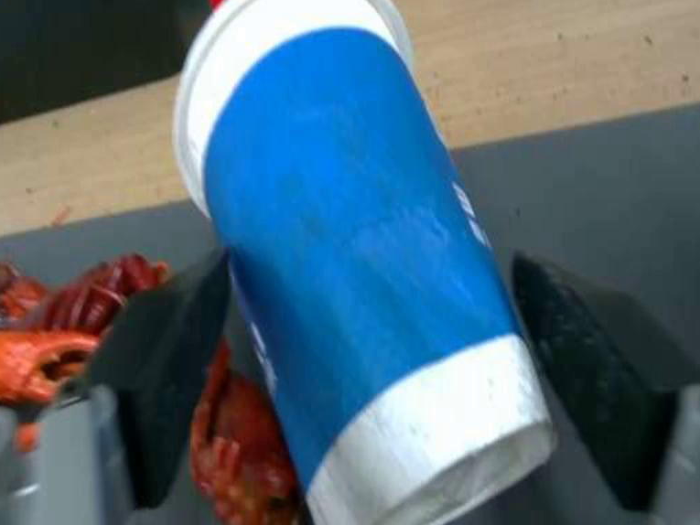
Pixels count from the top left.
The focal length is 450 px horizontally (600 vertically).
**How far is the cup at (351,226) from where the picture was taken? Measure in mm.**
104 mm.

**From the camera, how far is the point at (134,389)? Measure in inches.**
3.1 in.

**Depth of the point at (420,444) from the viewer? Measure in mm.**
87 mm.

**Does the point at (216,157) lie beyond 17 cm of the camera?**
No.

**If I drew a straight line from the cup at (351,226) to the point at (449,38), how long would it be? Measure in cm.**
22.2 cm.

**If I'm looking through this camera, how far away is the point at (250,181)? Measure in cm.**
12.0 cm.

